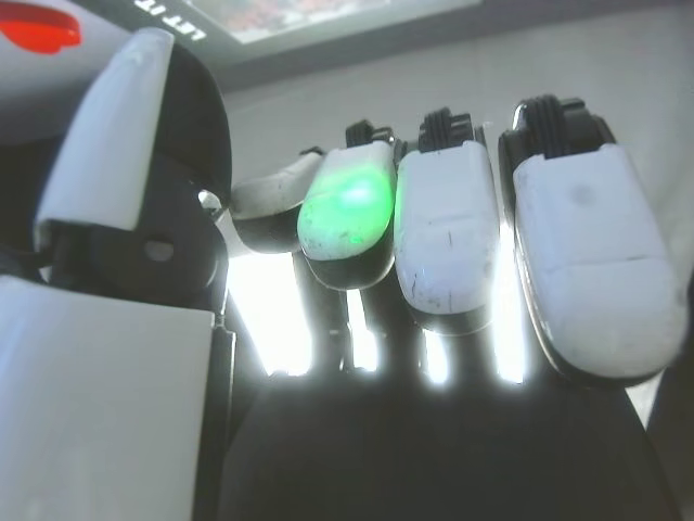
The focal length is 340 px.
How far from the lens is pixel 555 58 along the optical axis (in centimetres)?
35.1

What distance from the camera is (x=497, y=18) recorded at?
0.35m

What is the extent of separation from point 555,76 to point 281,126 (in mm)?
319

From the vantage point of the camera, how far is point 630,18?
1.080 ft

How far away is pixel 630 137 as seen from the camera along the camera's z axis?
13.72 inches

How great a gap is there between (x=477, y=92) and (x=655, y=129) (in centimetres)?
18.8

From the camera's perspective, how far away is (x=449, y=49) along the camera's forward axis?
1.219 feet

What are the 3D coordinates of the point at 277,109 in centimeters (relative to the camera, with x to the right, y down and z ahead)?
(-11.5, -19.4, 42.3)

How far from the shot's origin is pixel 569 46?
345 millimetres

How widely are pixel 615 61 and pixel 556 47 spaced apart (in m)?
0.06

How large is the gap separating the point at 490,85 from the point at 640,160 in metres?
0.18

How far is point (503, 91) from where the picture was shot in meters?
0.37

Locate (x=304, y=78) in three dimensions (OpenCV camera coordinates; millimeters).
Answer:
(-79, -224, 408)

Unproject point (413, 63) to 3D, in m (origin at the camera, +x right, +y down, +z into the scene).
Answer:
(0.051, -0.227, 0.382)

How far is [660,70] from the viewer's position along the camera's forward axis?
1.085 feet

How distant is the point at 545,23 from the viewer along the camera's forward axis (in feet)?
1.13

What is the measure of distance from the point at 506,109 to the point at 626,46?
0.13 metres

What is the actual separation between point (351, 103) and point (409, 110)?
0.227 feet
